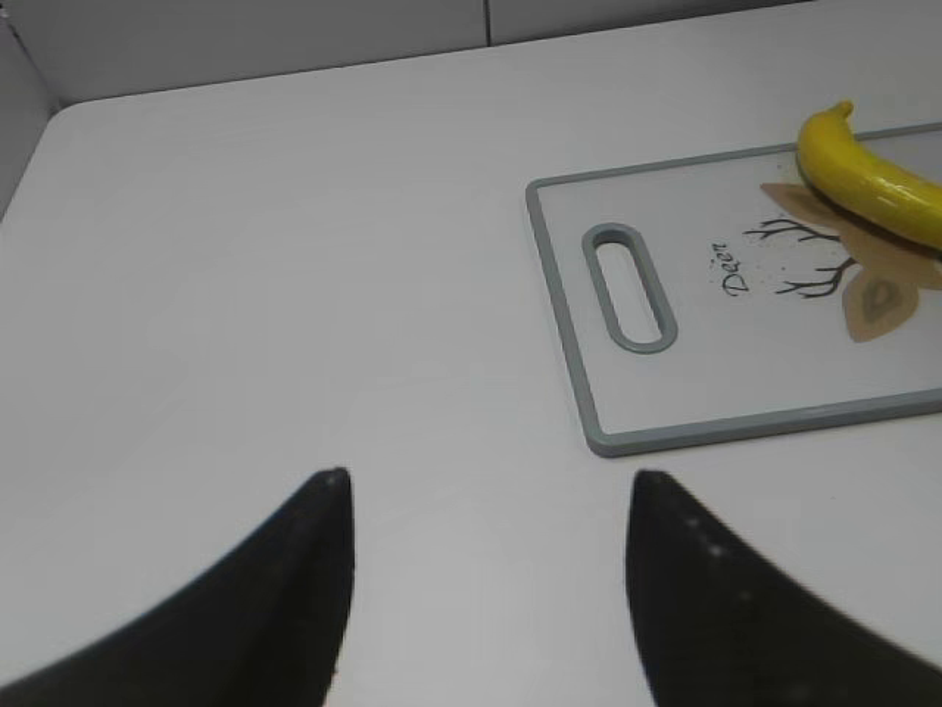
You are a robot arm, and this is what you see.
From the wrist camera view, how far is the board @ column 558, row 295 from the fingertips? About 33.2 cm
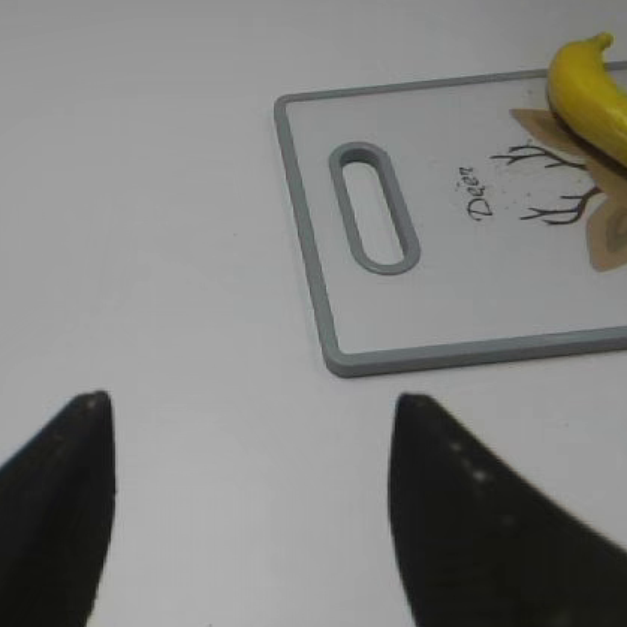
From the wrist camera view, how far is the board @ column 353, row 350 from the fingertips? About 26.9 cm
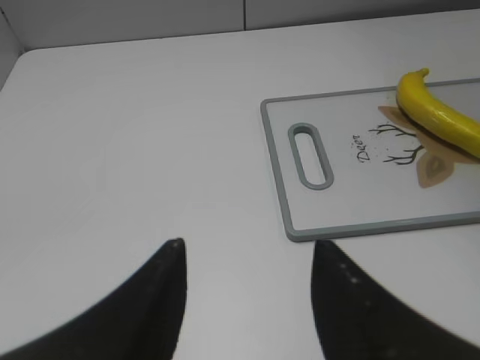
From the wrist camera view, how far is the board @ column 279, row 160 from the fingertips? About 33.0 cm
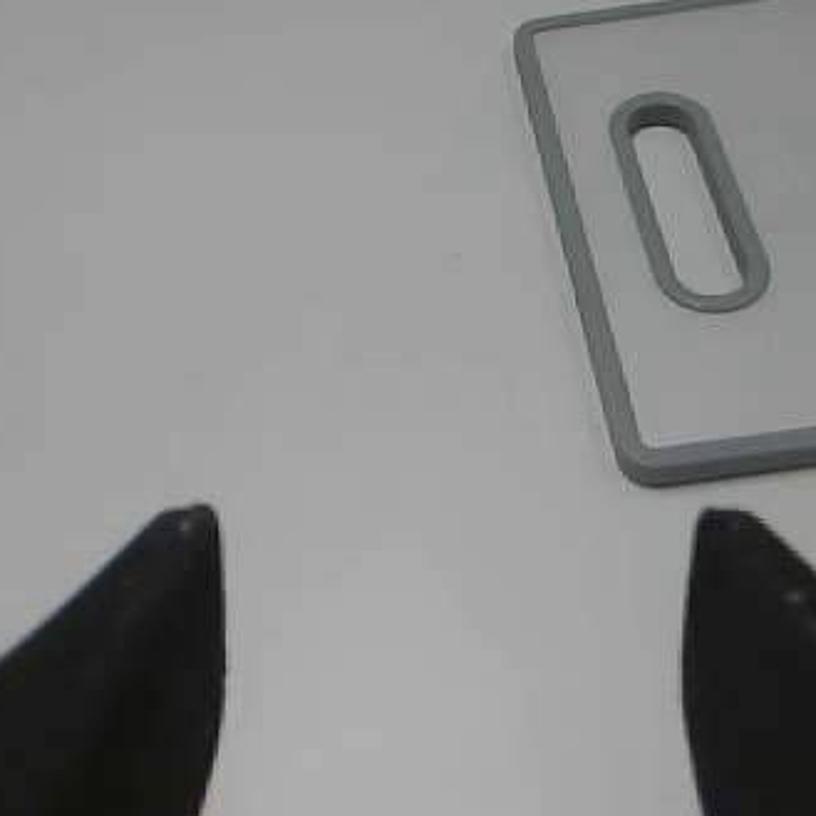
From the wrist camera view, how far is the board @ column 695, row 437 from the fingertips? About 27.2 cm
